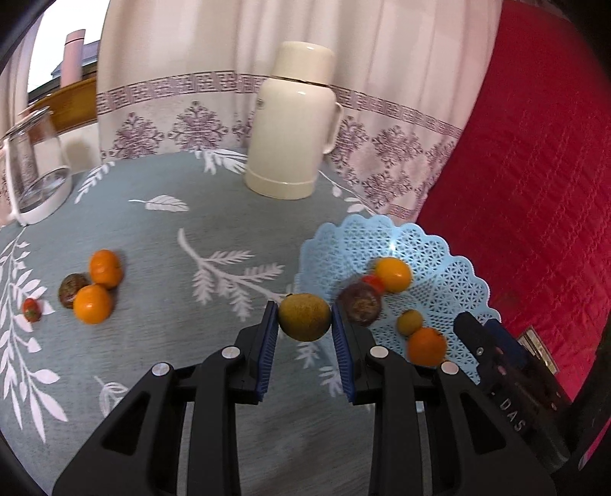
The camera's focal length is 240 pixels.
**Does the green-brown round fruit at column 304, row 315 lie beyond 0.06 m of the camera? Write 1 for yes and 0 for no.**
1

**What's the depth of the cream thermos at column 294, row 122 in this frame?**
0.291 m

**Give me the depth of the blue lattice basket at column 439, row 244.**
0.253 m

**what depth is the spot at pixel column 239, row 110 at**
0.463 m

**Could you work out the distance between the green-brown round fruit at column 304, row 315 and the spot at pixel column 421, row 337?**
0.131 m

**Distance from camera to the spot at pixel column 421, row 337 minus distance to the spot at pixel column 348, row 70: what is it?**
-0.266 m

